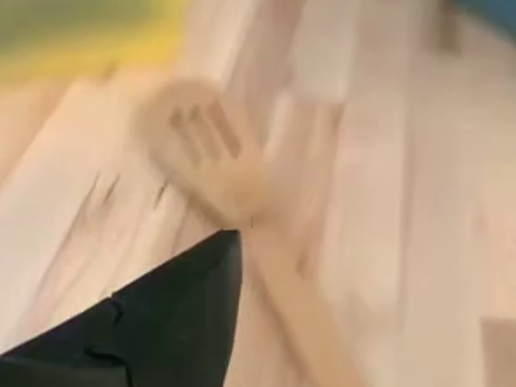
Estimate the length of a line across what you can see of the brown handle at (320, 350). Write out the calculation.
Real size ~ 2.3 cm
Edges: (299, 361), (342, 339)
Apparent size = sqrt((342 - 299)**2 + (361 - 339)**2) = 48 px
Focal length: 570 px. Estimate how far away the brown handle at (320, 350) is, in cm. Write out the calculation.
Distance = focal length * real size / apparent size = 570 * 2.3 / 48 = 27.3 cm
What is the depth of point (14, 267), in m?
0.273
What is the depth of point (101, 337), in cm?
6.4
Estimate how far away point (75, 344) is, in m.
0.062
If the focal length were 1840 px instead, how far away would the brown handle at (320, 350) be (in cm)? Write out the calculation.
Distance = focal length * real size / apparent size = 1840 * 2.3 / 48 = 88.2 cm
